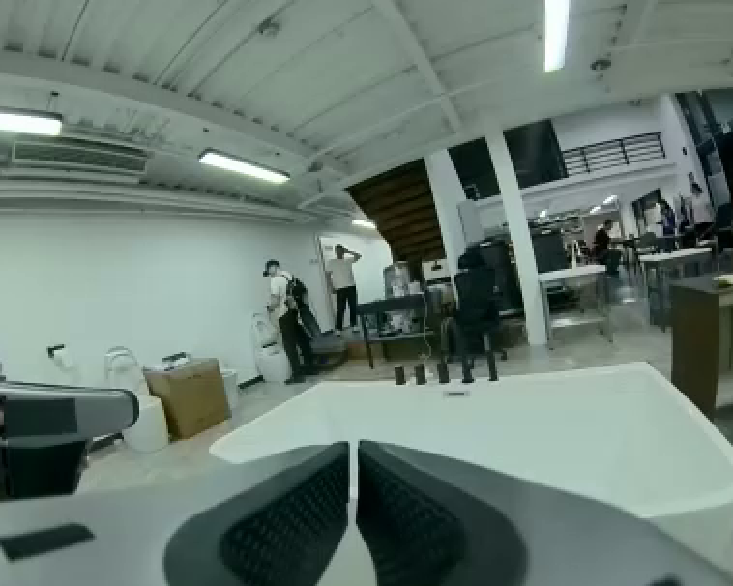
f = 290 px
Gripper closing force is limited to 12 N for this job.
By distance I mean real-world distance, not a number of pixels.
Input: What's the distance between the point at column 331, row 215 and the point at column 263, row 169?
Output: roughly 2.39 m
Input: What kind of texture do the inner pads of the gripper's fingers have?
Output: A dotted, bumpy texture
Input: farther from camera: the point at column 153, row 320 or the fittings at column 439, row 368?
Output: the point at column 153, row 320
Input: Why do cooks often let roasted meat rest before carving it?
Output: Resting helps the meat hold on to its juices when it is cut.
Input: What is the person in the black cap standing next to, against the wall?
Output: A white toilet
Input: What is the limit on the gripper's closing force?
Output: 12 N
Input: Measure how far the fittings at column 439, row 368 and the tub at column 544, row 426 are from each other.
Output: roughly 0.47 m
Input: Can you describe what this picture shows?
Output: A gripper points toward a white bathtub in a large workshop-like room with toilets along the left wall, desks, and several people in the background.
